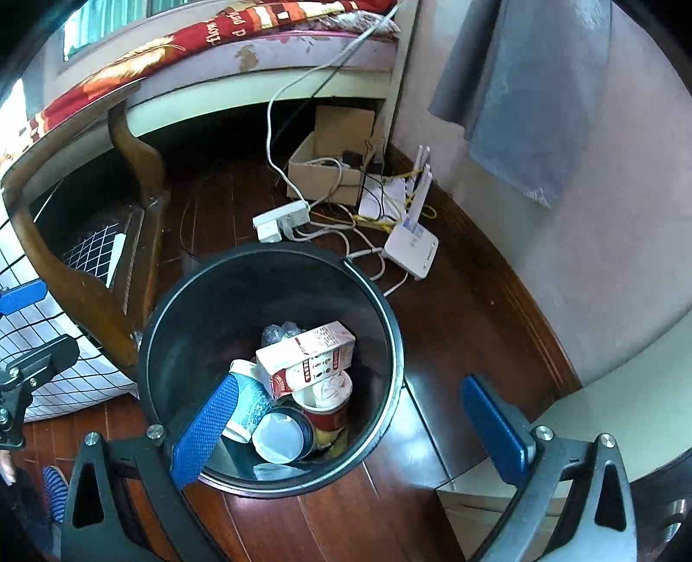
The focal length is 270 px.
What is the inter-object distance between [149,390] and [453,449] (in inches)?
17.80

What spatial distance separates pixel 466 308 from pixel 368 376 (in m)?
0.362

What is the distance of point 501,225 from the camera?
53.2cm

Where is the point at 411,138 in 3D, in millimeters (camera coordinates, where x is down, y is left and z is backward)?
(-513, -201, -724)

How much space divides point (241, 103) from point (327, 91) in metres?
0.250

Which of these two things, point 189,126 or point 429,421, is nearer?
point 429,421

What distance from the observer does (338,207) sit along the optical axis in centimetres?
68.4

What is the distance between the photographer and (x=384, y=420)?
18.5cm

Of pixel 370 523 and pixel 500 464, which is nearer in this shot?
pixel 500 464

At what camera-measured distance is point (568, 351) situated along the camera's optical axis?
0.414m

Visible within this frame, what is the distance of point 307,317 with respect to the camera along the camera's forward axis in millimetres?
355

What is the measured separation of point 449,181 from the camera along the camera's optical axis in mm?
649

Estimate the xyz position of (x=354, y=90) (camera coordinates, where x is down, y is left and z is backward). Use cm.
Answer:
(-63.0, -1.6, -62.1)

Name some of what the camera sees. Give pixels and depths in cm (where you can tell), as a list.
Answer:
- black round trash bin (182,329): 24.6 cm
- cardboard box (333,173): 62.9 cm
- curved wooden leg (87,294)
- power strip (281,221): 57.8 cm
- crumpled white tissue (331,385): 30.7 cm
- white router (411,247): 58.2 cm

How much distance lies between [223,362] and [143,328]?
0.171 metres

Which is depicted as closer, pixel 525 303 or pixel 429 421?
pixel 429 421

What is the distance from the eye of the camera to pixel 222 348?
33.4 cm

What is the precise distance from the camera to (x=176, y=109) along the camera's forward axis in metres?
0.449
